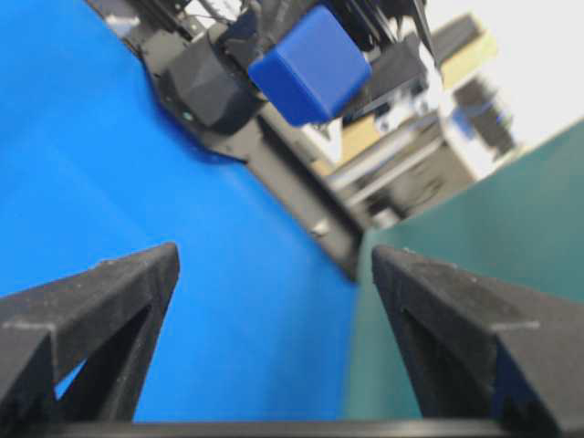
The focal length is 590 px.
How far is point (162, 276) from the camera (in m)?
0.153
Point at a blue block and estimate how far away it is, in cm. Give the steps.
Pixel: (315, 70)
Edge pixels: (276, 105), (350, 39)
Size in the image = sqrt((350 - 276)^2 + (105 - 39)^2) = 99 px
Actual size ≈ 4.9 cm
Depth = focal length * actual size / size in the image = 590 * 4.9 / 99 = 29.2 cm
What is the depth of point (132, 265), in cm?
13.1
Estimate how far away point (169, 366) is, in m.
0.528
